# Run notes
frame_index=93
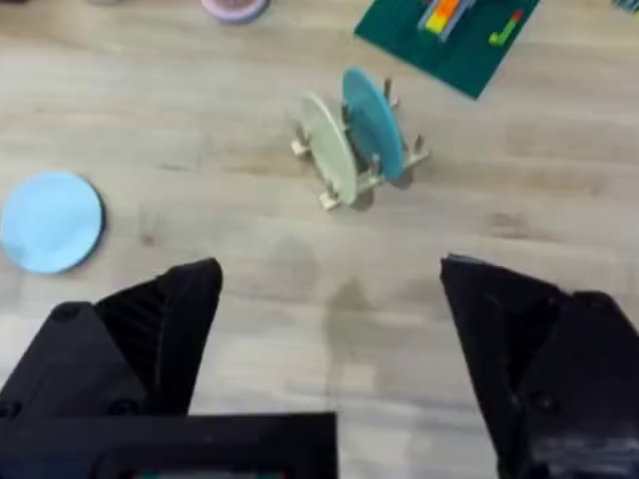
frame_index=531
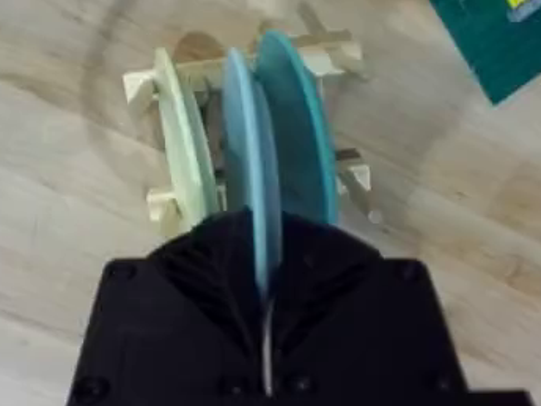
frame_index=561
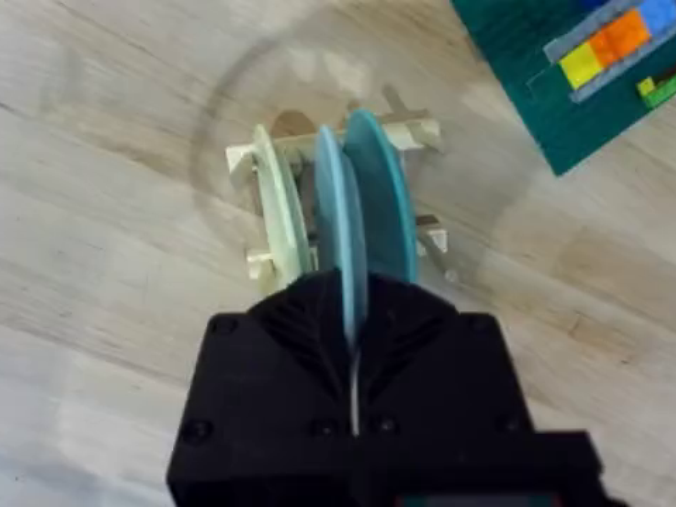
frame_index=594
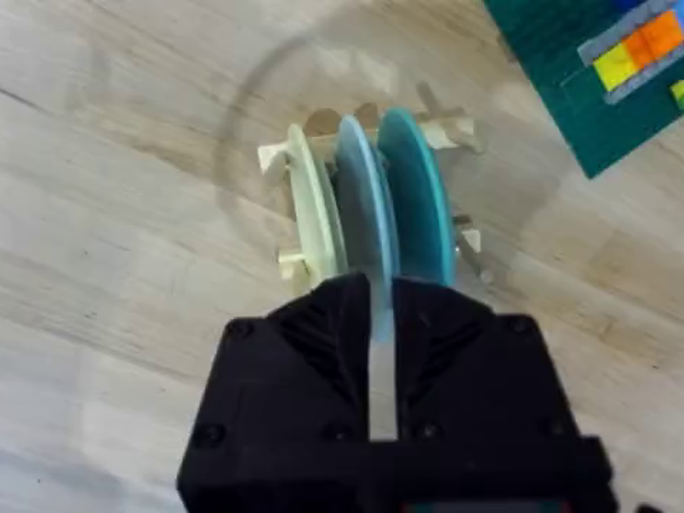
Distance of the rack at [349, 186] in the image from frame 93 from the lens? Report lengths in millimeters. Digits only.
454
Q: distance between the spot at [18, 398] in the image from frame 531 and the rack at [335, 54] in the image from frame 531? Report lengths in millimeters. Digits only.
292
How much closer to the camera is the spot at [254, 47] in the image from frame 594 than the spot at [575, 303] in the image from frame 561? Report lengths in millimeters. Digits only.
69
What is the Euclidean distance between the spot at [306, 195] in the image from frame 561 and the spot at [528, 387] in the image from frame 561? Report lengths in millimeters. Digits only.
229
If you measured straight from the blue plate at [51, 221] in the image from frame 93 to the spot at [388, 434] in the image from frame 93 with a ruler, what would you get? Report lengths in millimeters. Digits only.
426
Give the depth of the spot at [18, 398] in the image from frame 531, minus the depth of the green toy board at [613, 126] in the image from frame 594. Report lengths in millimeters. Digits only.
60
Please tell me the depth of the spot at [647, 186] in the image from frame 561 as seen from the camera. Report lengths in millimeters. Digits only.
339
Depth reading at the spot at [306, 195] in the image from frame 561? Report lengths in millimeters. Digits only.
295
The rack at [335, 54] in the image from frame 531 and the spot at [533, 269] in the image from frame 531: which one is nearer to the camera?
rack at [335, 54] in the image from frame 531
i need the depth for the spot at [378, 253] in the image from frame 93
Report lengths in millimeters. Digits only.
513
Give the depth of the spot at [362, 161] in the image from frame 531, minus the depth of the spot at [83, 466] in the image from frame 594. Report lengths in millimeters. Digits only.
-60
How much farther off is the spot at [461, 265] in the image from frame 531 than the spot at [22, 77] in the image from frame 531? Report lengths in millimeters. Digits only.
69
